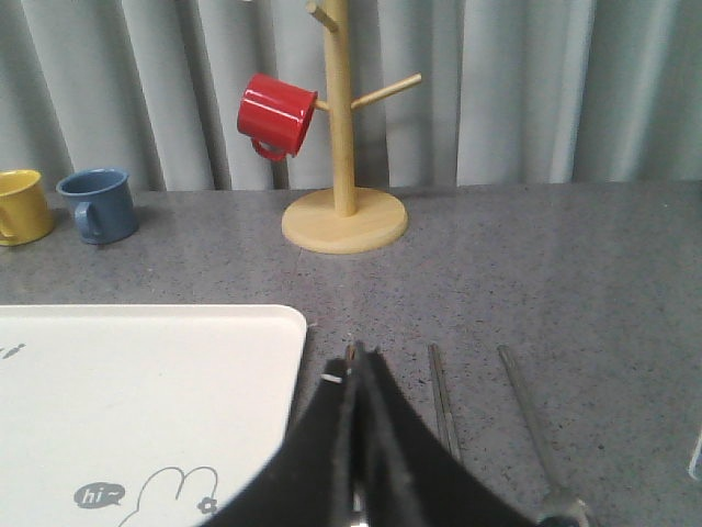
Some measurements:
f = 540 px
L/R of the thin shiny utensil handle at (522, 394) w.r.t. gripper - Right
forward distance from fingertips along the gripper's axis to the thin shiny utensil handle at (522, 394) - 23.8 centimeters
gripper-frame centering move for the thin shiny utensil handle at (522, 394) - 12.3 centimeters to the right / 16.6 centimeters down
